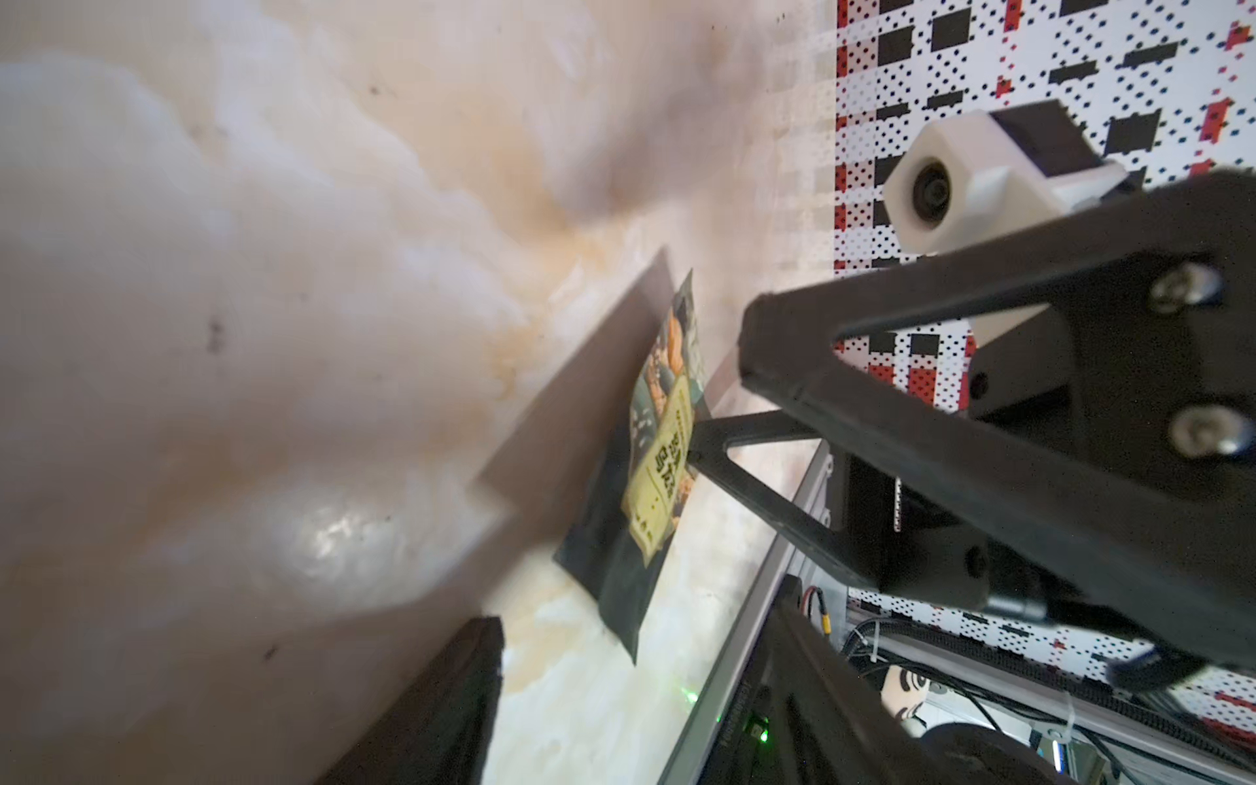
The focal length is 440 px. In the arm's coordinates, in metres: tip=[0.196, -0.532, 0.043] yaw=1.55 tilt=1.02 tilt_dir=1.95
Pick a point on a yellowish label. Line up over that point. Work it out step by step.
Yellowish label: at (656, 478)
Spot straight below the gripper: (534, 592)
Offset right in the picture ≈ 0.047 m
Offset up in the picture ≈ 0.017 m
Picture right, in the arm's axes = (cos(yaw), sin(yaw)) = (cos(1.55), sin(1.55)) = (0.021, 1.000)
Picture up, in the arm's axes = (-sin(yaw), cos(yaw)) = (-1.000, 0.021)
Move = offset right * picture right + offset up * picture up = 0.047 * (0.021, 1.000) + 0.017 * (-1.000, 0.021) = (-0.016, 0.047) m
Target = tip + move = (0.196, -0.532) + (-0.016, 0.047) = (0.180, -0.485) m
Length of the move = sqrt((-0.016)^2 + 0.047^2) = 0.050 m
Lined up before moving (within 0.02 m)? 0.050 >= 0.02, so no
